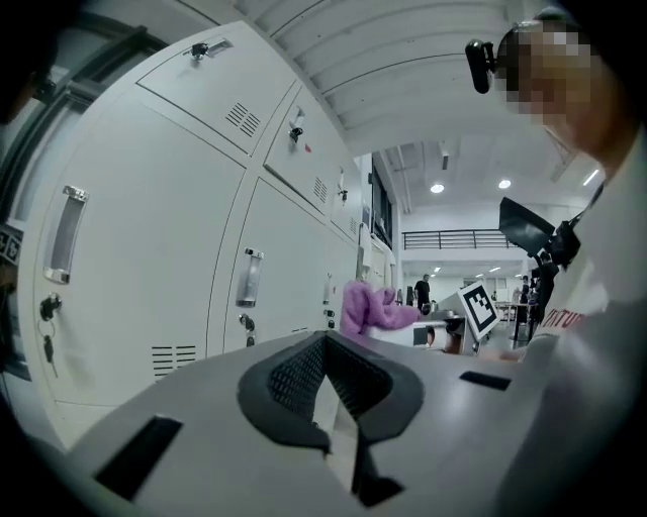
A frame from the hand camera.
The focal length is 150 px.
depth of the spot at (430, 194)
Answer in millimeters. Say it as you would aloud. five thousand three hundred nine millimetres
Distance of the spot at (335, 294) from camera < 1000 millimetres? (Y/N) Y
Where in the image can you see the cloth? (Use "unknown" if it's out of view.) (369, 307)
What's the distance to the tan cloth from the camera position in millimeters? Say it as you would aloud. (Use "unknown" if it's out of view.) unknown
